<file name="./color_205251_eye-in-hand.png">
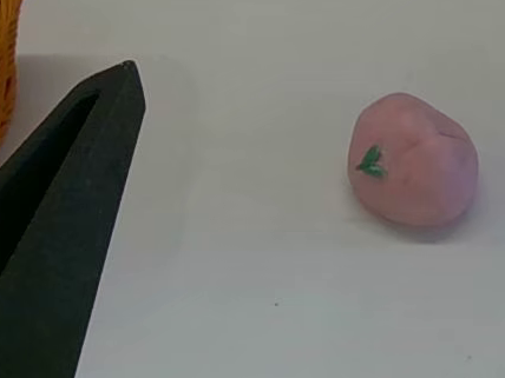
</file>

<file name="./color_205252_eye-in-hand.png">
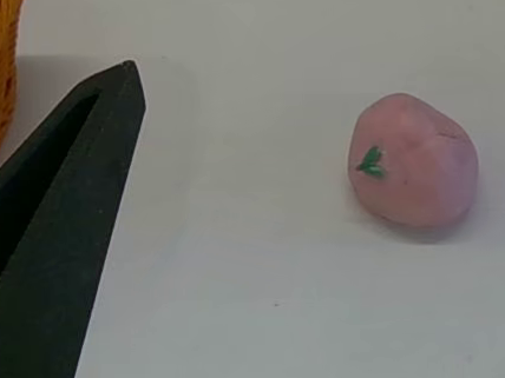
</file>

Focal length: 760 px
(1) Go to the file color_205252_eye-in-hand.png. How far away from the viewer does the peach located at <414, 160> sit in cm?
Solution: 30.7cm.
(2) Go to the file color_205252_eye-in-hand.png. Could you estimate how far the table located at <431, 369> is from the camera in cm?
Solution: 27.6cm.
